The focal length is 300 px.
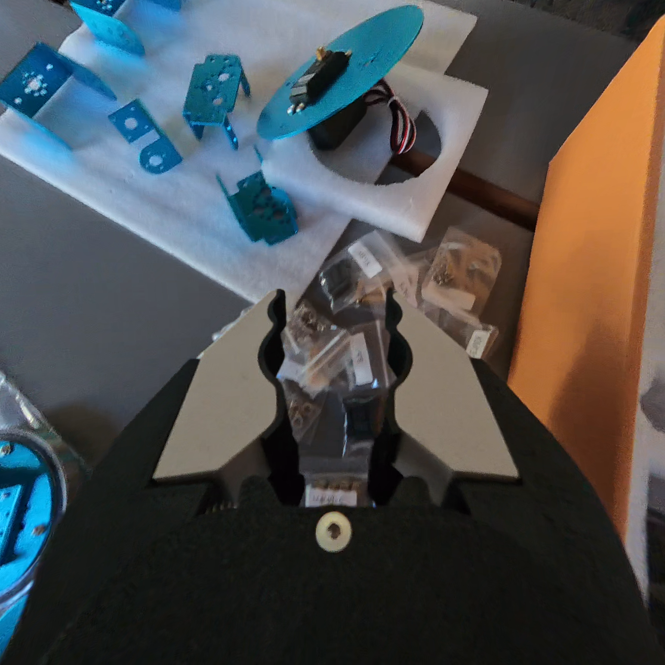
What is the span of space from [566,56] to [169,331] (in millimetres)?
355

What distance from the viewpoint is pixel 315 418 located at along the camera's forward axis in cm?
18.4

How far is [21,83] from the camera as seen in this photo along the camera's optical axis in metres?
0.236

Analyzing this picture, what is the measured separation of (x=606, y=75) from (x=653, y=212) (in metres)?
0.199

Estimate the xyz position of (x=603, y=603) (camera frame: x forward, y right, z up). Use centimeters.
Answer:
(4.5, 4.1, -4.0)

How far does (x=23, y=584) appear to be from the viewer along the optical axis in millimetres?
169

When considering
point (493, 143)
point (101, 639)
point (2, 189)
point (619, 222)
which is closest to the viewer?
point (101, 639)

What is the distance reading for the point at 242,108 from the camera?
0.764 ft

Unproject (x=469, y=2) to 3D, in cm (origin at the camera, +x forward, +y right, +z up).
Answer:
(23.5, 11.2, 27.0)

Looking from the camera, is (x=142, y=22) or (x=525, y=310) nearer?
(x=525, y=310)

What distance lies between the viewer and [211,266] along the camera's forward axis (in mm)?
210

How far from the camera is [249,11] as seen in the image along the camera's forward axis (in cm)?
25.2

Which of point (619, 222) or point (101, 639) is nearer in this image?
point (101, 639)

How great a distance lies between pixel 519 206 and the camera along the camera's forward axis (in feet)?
0.655

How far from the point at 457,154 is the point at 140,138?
0.240 m

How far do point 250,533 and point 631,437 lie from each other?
11.1 centimetres

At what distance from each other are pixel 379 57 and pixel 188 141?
0.155 m

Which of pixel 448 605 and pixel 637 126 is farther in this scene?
pixel 637 126

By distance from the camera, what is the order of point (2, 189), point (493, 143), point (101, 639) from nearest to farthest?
1. point (101, 639)
2. point (493, 143)
3. point (2, 189)

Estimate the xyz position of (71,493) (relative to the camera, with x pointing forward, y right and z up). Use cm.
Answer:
(17.9, -15.0, -9.2)

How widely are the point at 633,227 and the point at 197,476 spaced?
0.159m

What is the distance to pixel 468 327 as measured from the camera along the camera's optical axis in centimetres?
18.4

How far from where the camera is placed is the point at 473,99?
0.645ft
